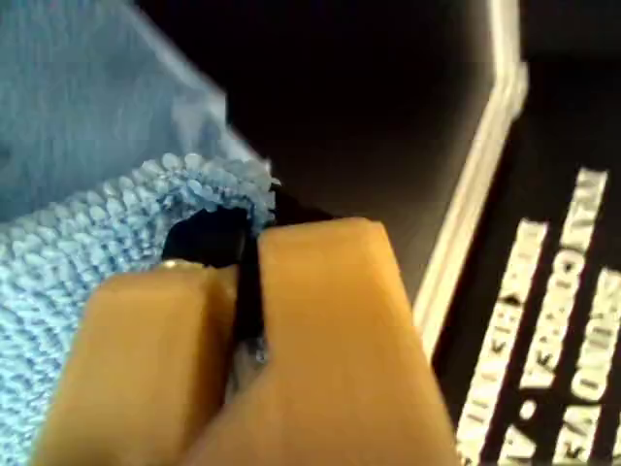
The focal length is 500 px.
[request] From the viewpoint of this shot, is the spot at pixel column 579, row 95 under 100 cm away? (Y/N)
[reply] Y
